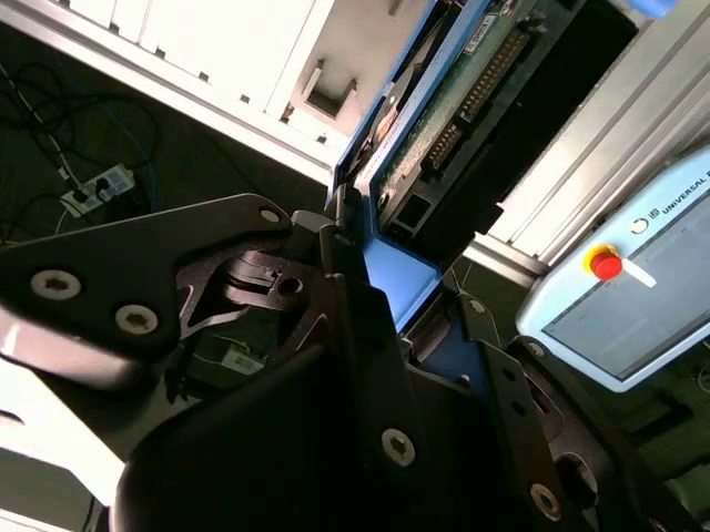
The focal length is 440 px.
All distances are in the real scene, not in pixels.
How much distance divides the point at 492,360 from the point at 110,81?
136.0cm

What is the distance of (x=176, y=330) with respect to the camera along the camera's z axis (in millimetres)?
70

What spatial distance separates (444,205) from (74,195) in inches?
57.80

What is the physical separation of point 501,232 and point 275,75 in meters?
0.287

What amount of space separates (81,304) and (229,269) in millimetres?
41

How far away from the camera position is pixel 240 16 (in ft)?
1.207

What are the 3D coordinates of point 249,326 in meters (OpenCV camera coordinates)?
(-0.383, 0.230, 1.610)

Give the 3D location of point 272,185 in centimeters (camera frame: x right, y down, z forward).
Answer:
(-24.6, -23.7, 133.1)

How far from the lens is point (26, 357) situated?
0.205 ft

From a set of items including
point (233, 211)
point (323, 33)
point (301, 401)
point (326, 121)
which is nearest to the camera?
point (301, 401)

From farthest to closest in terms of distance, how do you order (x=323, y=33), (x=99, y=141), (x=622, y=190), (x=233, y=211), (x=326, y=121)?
(x=99, y=141)
(x=622, y=190)
(x=326, y=121)
(x=323, y=33)
(x=233, y=211)

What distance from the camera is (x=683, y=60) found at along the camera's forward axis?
398mm

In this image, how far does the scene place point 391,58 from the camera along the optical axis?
1.248ft

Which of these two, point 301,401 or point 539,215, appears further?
point 539,215

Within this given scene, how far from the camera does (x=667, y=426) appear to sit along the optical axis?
1936 millimetres

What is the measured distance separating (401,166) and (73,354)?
0.105m

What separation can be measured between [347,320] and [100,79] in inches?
53.55

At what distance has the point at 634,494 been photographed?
84 mm

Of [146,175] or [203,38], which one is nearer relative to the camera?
[203,38]

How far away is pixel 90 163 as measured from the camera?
1269 mm

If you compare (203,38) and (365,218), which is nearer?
(365,218)

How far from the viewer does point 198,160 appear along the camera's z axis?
127.9 centimetres

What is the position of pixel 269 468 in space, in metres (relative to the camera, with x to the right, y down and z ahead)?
(-0.012, 0.028, 0.060)
